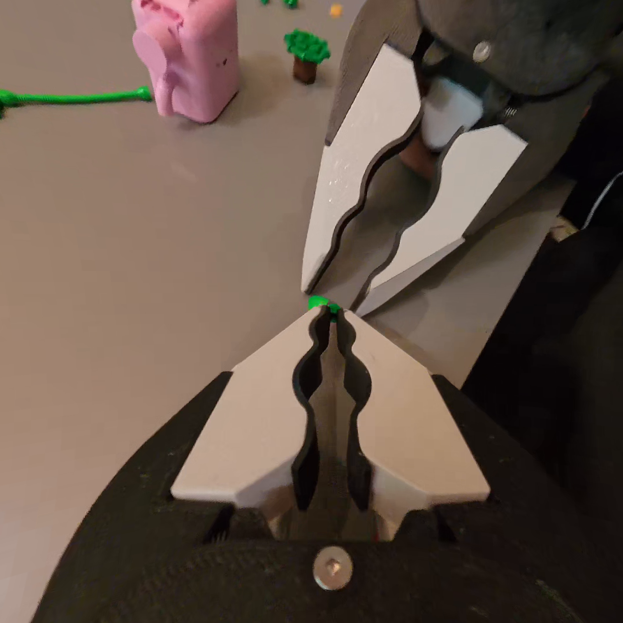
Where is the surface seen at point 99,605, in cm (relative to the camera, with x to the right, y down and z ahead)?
(-3.1, 4.4, 4.8)

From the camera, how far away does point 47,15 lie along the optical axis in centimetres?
22.9

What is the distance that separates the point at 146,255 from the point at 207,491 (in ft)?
0.441

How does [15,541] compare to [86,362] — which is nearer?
[15,541]

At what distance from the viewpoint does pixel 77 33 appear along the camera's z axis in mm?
227

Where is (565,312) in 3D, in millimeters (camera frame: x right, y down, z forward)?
(149, 2, 182)

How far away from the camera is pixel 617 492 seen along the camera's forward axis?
114mm

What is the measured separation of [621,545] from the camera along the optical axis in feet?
0.346

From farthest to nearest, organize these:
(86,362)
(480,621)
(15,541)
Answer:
(86,362)
(15,541)
(480,621)

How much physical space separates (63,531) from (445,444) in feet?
0.437

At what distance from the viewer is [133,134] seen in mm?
201

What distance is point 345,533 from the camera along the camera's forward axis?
0.413 ft

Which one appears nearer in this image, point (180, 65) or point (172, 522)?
point (172, 522)

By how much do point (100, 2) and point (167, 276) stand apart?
0.207m

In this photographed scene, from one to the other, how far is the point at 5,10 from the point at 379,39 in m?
0.230

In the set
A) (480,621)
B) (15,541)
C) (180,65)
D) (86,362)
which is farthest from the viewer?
(180,65)

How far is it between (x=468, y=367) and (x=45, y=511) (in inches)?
7.40

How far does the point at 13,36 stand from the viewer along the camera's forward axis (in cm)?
21.7

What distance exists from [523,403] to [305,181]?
0.571 ft

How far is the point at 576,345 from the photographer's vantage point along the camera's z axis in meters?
0.157

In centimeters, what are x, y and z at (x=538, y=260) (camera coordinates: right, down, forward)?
(15.6, -3.4, 21.9)

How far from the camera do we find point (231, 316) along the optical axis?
0.530 ft
